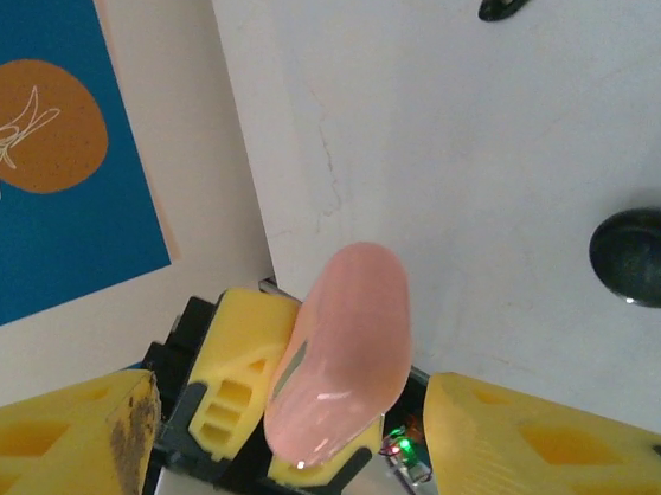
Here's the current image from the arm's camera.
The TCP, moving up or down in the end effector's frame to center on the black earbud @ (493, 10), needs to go 6.6 cm up.
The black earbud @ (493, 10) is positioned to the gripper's right.
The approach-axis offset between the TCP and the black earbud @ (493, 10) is 21.4 cm.
